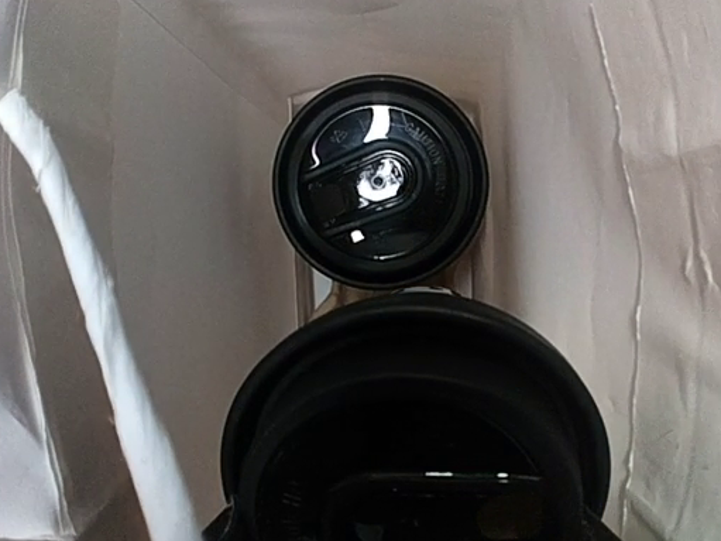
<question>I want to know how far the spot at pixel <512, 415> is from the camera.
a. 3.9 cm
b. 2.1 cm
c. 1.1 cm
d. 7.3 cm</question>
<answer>d</answer>
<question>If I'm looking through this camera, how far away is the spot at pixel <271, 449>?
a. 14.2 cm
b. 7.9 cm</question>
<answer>b</answer>
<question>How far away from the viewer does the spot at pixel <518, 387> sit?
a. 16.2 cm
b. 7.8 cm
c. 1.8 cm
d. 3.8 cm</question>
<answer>b</answer>
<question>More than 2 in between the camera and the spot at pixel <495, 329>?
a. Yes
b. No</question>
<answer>a</answer>
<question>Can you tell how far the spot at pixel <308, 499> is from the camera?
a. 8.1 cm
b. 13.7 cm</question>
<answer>a</answer>
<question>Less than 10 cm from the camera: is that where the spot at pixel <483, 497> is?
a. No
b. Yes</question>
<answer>b</answer>
